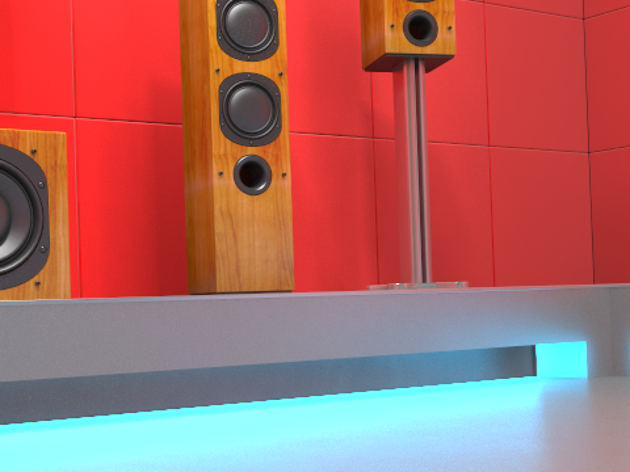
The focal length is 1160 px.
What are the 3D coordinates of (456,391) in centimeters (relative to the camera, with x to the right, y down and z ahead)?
(35, 38, 283)

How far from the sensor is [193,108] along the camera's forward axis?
116 inches

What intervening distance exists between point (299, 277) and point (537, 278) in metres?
1.01

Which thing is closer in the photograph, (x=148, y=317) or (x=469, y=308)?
(x=148, y=317)

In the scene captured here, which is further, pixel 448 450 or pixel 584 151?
pixel 584 151

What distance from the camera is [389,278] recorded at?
147 inches

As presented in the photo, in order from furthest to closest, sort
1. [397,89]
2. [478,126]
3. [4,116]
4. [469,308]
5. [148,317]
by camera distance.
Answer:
[478,126] → [397,89] → [4,116] → [469,308] → [148,317]

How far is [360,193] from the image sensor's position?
369 centimetres

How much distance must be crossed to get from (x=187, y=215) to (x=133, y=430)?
0.92m

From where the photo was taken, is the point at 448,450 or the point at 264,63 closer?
the point at 448,450

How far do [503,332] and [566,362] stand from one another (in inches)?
12.8

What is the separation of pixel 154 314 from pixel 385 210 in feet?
4.83

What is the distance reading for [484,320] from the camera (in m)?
2.90

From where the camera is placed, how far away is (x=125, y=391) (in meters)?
2.57

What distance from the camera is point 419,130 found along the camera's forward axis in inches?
126

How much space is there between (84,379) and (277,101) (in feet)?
2.78

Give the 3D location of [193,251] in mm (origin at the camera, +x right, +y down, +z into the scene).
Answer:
(-306, 39, 2964)

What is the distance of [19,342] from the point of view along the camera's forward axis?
88.2 inches

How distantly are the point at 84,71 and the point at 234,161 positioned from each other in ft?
2.03

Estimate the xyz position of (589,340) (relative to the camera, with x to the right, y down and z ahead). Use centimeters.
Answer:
(74, 28, 311)

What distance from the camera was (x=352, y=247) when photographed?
3.66m

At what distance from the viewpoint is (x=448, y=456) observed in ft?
5.44

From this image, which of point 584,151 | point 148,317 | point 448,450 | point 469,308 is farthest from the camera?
point 584,151
